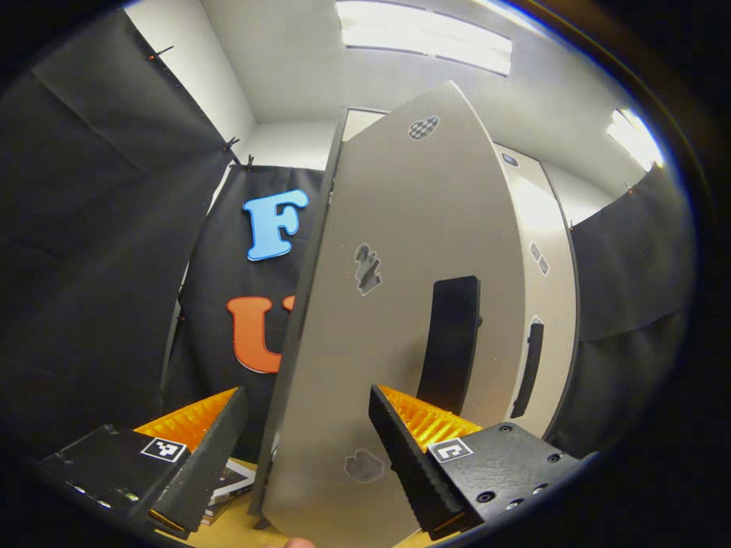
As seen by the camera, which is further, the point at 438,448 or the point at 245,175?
the point at 245,175

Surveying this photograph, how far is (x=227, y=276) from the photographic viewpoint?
0.793 metres

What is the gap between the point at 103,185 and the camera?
1.141ft

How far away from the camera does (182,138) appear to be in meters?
0.594

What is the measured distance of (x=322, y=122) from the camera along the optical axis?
1945 mm

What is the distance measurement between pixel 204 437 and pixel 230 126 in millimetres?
2252

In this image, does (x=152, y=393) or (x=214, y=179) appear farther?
(x=214, y=179)

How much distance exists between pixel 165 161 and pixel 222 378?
850 millimetres

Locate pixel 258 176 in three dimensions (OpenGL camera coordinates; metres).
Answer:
(-0.458, 0.506, -0.991)

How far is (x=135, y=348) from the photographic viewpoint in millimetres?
495

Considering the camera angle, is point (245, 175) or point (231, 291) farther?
point (245, 175)

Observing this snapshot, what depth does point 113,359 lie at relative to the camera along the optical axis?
405mm

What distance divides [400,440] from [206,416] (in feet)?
0.286

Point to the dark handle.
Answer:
(450,345)

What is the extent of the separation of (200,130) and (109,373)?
101.9 centimetres

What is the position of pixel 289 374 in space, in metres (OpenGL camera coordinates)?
(-0.078, -0.125, -0.248)

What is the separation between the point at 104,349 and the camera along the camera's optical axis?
380 millimetres

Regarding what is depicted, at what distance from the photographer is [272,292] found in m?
0.818
